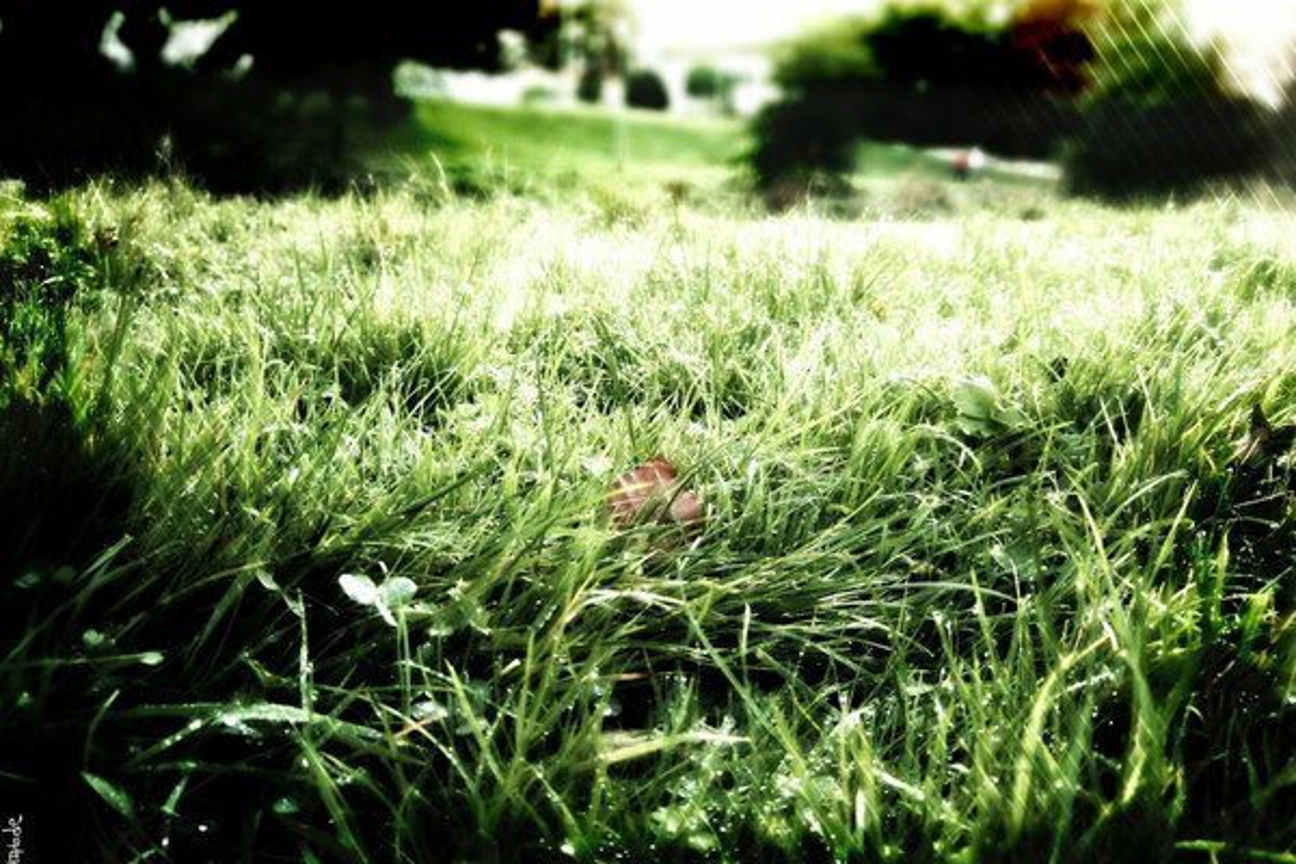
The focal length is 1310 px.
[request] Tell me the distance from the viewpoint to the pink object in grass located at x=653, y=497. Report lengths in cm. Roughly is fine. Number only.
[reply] 73
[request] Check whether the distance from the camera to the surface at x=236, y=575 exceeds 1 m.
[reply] No
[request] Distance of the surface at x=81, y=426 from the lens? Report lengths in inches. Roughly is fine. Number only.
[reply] 28
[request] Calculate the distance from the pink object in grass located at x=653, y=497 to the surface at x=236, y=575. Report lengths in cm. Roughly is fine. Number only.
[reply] 22
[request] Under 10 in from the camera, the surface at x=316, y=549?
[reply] No
